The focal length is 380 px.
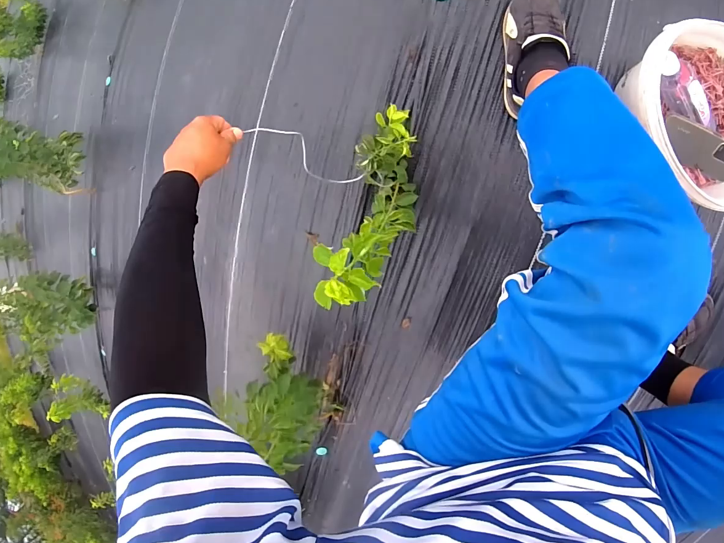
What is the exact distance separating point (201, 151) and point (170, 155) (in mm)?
53

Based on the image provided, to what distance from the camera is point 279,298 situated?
0.819 metres

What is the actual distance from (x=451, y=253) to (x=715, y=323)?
21.76 inches

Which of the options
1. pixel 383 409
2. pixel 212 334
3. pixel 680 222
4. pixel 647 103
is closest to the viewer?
pixel 680 222

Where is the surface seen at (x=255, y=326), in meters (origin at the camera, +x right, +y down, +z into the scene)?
(-0.259, 0.133, 0.888)

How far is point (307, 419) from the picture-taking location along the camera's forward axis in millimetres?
738

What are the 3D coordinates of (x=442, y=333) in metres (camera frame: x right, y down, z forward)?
(0.155, 0.120, 0.711)

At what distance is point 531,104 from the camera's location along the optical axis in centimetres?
33.4

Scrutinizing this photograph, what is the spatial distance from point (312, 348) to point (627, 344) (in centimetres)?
70.4

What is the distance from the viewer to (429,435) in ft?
1.247

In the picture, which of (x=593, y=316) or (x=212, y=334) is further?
(x=212, y=334)

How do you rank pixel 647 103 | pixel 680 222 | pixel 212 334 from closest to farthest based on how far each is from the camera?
1. pixel 680 222
2. pixel 647 103
3. pixel 212 334

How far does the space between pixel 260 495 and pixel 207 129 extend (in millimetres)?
374

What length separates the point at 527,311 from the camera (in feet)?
0.856

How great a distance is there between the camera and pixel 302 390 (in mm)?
649

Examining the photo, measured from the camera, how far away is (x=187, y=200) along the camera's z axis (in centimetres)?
34.8

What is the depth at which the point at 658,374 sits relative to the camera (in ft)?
1.478

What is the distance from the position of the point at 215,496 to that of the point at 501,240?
1.913 ft

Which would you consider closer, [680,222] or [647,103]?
[680,222]

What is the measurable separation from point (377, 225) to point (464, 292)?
26.2 centimetres

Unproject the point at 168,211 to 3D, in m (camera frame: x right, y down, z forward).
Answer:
(-0.185, -0.056, 0.324)

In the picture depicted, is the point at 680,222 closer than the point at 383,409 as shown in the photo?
Yes

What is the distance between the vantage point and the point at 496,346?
0.299 m
